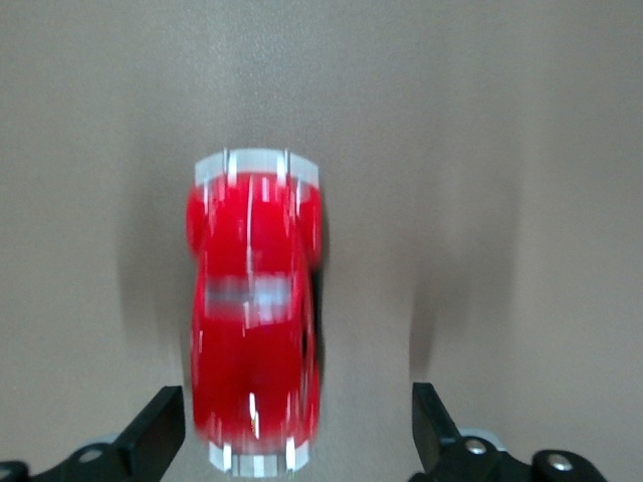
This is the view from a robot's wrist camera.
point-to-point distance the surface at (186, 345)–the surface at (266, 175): 74 mm
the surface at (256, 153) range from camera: 139 mm
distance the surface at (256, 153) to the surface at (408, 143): 55 mm
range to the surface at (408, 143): 142 mm
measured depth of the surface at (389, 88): 139 mm
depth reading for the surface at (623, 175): 147 mm
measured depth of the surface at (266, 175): 130 mm
